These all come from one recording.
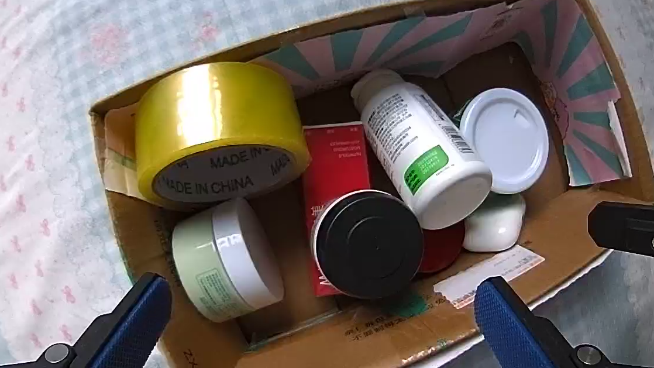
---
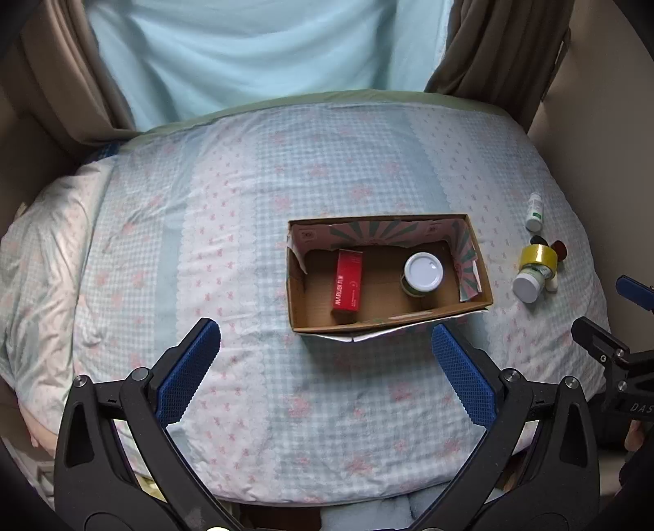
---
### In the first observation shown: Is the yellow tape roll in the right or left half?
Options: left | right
left

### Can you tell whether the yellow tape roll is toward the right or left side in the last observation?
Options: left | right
right

